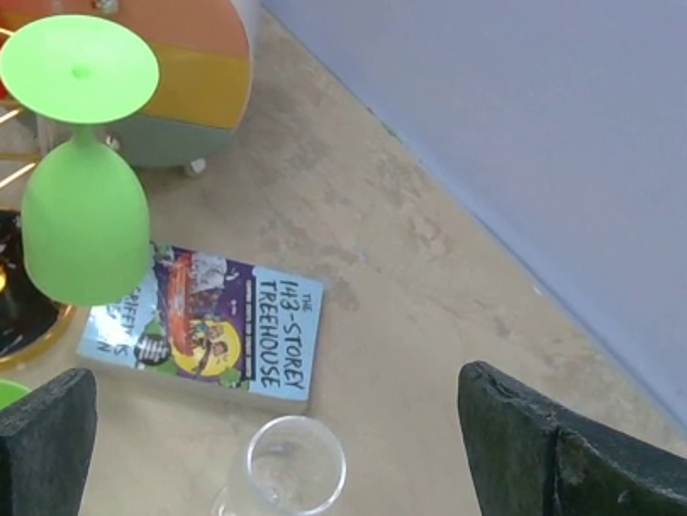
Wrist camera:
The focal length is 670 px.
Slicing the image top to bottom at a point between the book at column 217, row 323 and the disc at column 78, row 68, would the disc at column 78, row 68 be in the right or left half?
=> Left
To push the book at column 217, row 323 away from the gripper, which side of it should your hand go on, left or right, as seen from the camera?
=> Right
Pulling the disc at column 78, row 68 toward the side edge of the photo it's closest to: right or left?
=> Left
